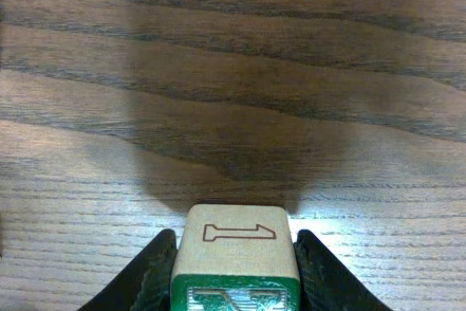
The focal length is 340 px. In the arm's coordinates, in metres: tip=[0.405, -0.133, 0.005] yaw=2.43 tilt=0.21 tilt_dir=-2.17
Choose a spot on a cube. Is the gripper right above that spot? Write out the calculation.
Cube: at (235, 279)
Going straight down, the gripper lands at: (228, 250)
Gap right in the image ~ 0.002 m
Gap up in the image ~ 0.006 m (as if seen from straight overhead; perspective puts the point's pixel below the landing spot)
Image right, in the arm's axes = (cos(yaw), sin(yaw)) = (cos(2.43), sin(2.43)) = (-0.757, 0.653)
Image up, in the arm's axes = (-sin(yaw), cos(yaw)) = (-0.653, -0.757)
Move = gap right * image right + gap up * image up = 0.002 * (-0.757, 0.653) + 0.006 * (-0.653, -0.757) = (-0.005, -0.003) m
New position = tip + move = (0.405, -0.133) + (-0.005, -0.003) = (0.400, -0.136) m
Distance to move = sqrt((-0.005)**2 + (-0.003)**2) = 0.006 m
Lined up (within 0.02 m)? 0.006 < 0.02, so yes
